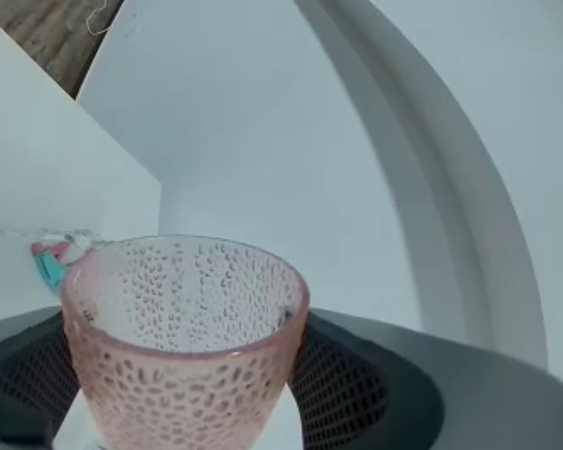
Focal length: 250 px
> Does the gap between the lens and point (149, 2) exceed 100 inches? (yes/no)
No.
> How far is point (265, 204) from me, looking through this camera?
25.1 inches.
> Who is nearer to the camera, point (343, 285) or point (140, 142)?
Point (343, 285).
